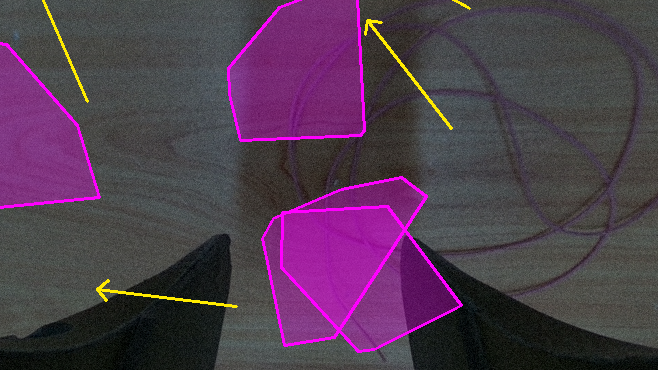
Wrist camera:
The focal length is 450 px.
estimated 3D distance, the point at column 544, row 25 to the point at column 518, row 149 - 1.6 in
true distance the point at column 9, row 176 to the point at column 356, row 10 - 5.5 in
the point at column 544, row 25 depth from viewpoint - 5.4 in
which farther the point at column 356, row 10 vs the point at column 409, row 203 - the point at column 409, row 203
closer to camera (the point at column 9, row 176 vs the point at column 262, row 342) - the point at column 9, row 176
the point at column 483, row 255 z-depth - 6.7 in
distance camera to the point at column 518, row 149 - 6.0 in
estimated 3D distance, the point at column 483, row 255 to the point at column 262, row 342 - 3.9 in
